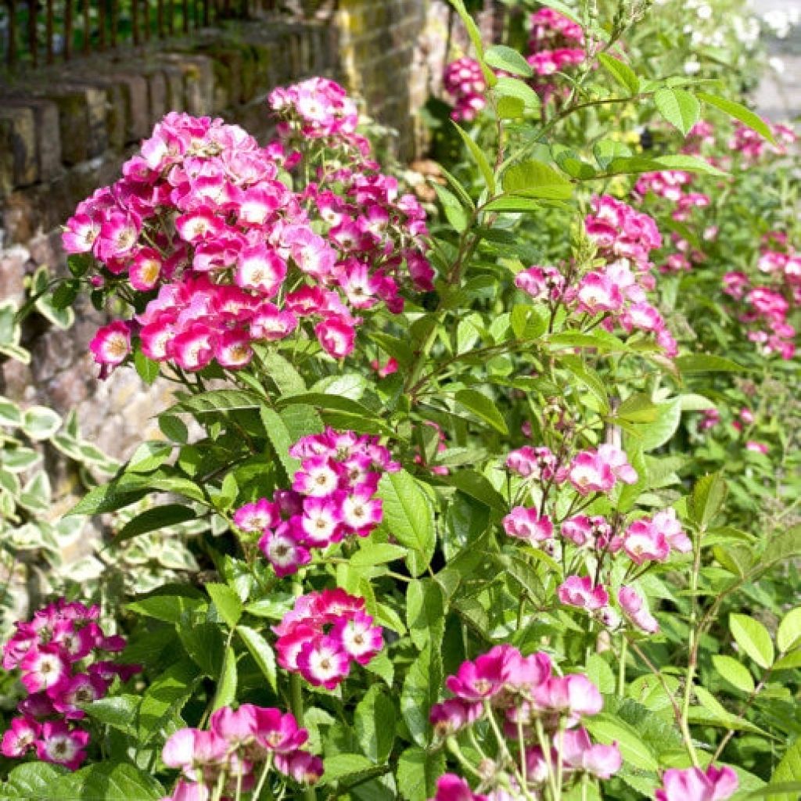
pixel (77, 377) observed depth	223 centimetres
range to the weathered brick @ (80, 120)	217 centimetres
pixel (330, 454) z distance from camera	127 centimetres
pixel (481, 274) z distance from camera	155 centimetres
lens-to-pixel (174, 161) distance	137 centimetres
